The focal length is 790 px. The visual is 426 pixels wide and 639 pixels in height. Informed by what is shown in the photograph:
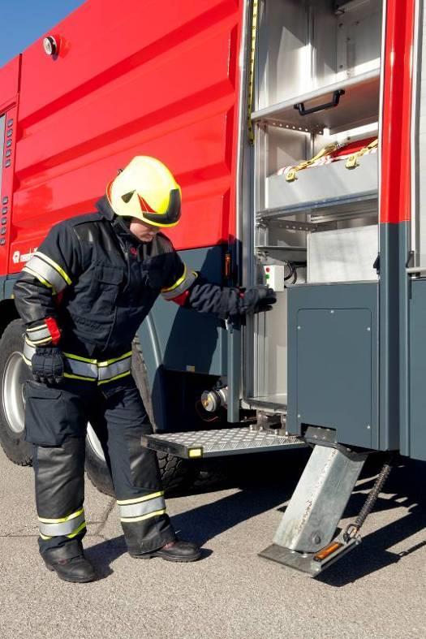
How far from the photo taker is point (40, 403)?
349 centimetres

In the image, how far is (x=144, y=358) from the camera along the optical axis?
4273 mm

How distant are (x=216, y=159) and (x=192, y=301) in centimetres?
73

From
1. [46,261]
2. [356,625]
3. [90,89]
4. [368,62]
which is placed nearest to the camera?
[356,625]

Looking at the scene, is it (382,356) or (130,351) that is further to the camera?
(130,351)

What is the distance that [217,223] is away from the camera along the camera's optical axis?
3.89m

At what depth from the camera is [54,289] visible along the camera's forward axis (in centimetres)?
343

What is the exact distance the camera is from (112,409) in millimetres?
3754

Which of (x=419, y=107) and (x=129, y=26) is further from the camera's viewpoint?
(x=129, y=26)

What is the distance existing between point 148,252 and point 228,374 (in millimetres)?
705

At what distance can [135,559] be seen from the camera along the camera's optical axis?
361 cm

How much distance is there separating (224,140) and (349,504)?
2.13 m

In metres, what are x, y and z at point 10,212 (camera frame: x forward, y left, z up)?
(6.04, 1.56, 0.82)

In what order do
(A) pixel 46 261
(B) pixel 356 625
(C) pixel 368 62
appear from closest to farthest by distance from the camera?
(B) pixel 356 625, (A) pixel 46 261, (C) pixel 368 62

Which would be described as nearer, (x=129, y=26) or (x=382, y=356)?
(x=382, y=356)

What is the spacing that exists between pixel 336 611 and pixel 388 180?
1.66 m

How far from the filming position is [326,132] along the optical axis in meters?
4.18

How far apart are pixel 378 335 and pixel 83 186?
8.81 feet

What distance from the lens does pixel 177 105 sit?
424cm

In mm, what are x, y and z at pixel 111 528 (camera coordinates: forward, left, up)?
(4055, 523, -1076)

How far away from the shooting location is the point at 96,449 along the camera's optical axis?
4645mm

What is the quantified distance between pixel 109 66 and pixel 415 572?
3341 mm

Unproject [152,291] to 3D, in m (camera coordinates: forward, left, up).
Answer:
(3.72, 0.29, 0.13)
